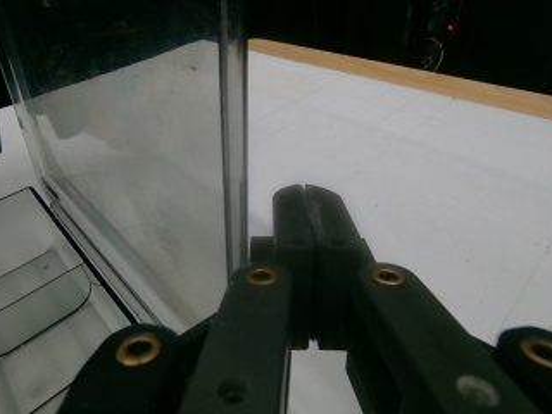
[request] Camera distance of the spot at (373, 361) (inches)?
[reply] 2.6 inches.
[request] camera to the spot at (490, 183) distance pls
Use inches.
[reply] 9.7 inches.
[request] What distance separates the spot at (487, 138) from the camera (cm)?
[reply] 28.8 centimeters.
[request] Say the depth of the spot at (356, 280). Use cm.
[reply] 7.3 centimeters.
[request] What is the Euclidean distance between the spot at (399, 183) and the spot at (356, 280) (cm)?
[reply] 19.6 centimeters.
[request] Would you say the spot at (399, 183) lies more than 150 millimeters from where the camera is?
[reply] Yes.
